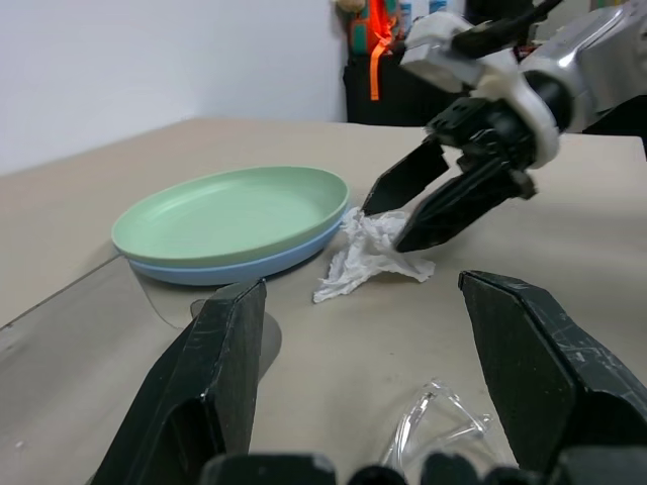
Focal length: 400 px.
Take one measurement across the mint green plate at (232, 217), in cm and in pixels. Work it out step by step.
Real span ~ 19.2 cm
Edges: (112, 237), (347, 198)
Apparent span = sqrt((347 - 112)**2 + (237 - 198)**2) = 238 px
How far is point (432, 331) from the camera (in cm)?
22.5
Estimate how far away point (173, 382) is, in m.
0.062
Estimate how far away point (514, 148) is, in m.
0.226
